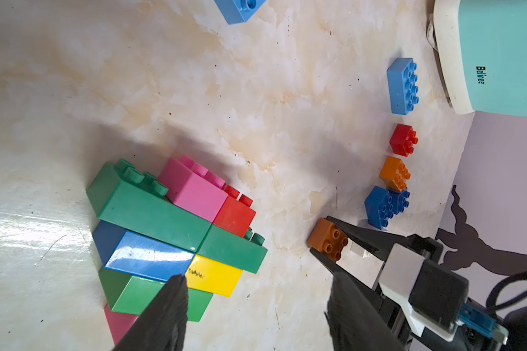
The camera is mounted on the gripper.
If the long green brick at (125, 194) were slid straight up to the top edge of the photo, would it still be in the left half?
Yes.

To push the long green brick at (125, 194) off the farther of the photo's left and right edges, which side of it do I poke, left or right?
Left.

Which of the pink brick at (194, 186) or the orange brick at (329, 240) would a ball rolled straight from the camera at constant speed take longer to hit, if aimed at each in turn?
The orange brick.

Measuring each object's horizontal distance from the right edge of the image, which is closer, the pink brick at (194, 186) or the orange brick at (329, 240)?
The orange brick.

